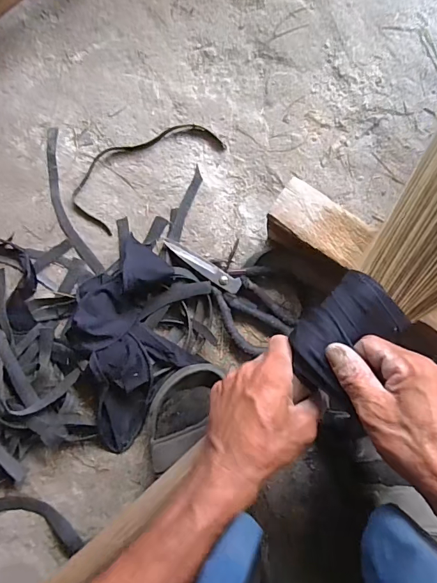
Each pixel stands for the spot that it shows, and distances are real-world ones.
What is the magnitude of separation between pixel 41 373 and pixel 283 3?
0.580 metres

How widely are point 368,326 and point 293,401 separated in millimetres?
94

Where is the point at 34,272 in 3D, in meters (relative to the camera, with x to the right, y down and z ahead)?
(-0.249, -0.026, 0.540)

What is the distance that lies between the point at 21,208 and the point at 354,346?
479mm

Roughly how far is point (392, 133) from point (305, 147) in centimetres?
10.7

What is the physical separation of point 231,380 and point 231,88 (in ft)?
1.285

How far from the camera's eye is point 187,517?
0.302 meters

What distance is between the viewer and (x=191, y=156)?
53.3 cm

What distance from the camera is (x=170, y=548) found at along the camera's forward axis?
0.952 feet

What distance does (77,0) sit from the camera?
0.579 meters

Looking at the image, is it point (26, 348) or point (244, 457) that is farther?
point (26, 348)

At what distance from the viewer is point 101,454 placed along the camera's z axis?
51.8 centimetres

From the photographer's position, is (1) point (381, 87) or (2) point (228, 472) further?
(1) point (381, 87)

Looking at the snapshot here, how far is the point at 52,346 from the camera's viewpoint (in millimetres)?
525

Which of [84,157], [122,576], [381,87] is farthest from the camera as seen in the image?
[84,157]

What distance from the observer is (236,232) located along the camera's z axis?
521mm

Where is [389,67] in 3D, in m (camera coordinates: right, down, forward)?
(0.213, -0.279, 0.497)

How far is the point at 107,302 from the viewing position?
48.9 centimetres

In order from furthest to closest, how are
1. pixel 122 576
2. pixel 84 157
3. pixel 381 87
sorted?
pixel 84 157
pixel 381 87
pixel 122 576

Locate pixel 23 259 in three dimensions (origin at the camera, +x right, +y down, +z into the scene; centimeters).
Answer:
(-26.4, -4.3, 54.1)

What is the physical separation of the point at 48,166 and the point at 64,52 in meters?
0.172

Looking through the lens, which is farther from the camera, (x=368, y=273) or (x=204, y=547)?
(x=368, y=273)

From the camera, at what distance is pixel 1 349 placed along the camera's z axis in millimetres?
504
